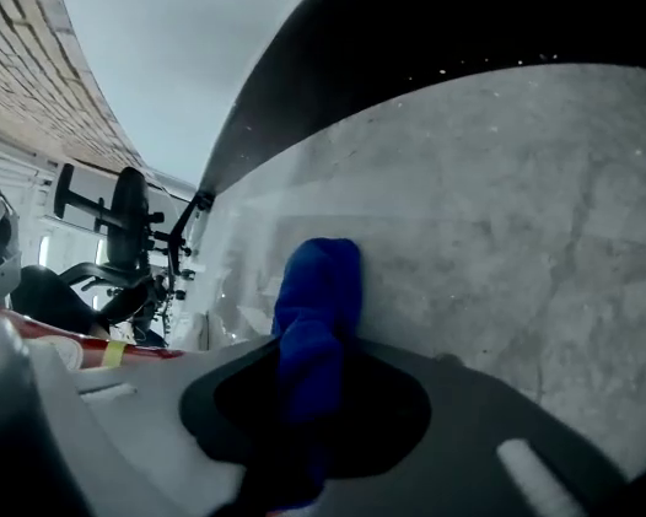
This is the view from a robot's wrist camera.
> Which is farther away in this picture, the spot at (367, 128) or the spot at (208, 197)?
the spot at (208, 197)
> Estimate the camera's range to the cloth at (321, 275).
4.0 inches
> Tell me the distance from the camera to the spot at (423, 377).
2.4 inches
> Is the spot at (262, 189) at a shallower depth than the spot at (246, 192)? (yes/no)
yes
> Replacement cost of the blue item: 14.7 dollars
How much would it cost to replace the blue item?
14.7 dollars
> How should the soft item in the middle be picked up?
Pinch a fold gently and lift
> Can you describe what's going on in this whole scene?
A wide, distorted view looks over a worn grey floor, with a bunched blue cloth in the middle near a dark oval patch. On the left there is black padded equipment that looks like a workout bench, along with a bright room and a brick wall. A broad black curved shape fills the top of the view.
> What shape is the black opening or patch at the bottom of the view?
Roughly oval
